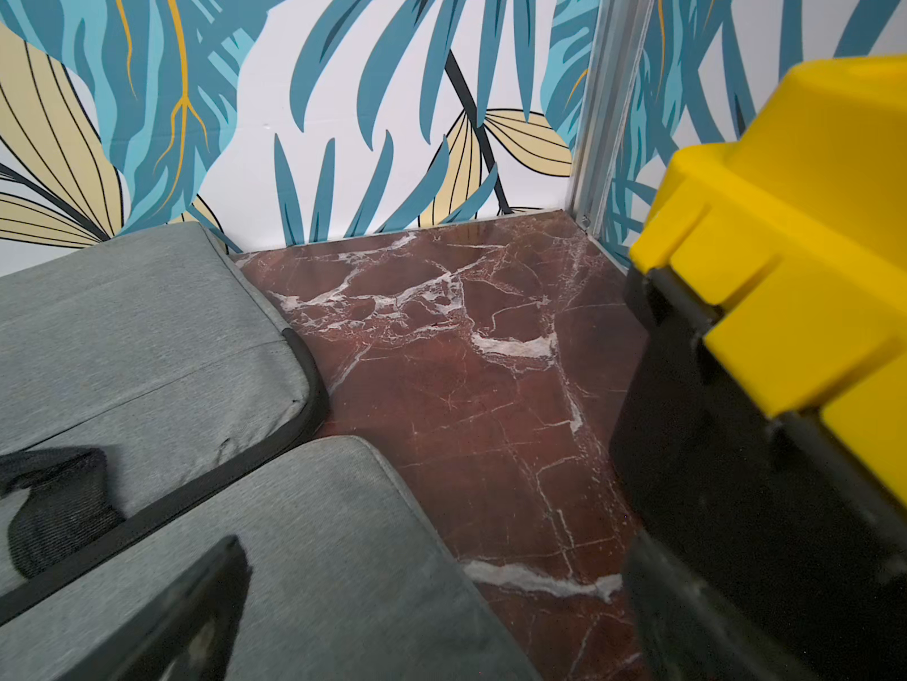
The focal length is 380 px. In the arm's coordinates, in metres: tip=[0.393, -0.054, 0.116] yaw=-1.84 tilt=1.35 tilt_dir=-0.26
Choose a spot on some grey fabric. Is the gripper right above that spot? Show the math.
Grey fabric: pixel (365, 604)
Spot straight below the gripper: (444, 646)
Gap right in the image ~ -0.030 m
Gap up in the image ~ 0.011 m
Image right, in the arm's axes = (cos(yaw), sin(yaw)) = (cos(-1.84), sin(-1.84)) = (-0.266, -0.964)
Image up, in the arm's axes = (-sin(yaw), cos(yaw)) = (0.964, -0.266)
Move = gap right * image right + gap up * image up = -0.030 * (-0.266, -0.964) + 0.011 * (0.964, -0.266) = (0.019, 0.026) m
New position = tip + move = (0.393, -0.054) + (0.019, 0.026) = (0.412, -0.028) m
Distance to move = sqrt(0.019**2 + 0.026**2) = 0.032 m
Lined up (within 0.02 m)? 0.032 >= 0.02, so no
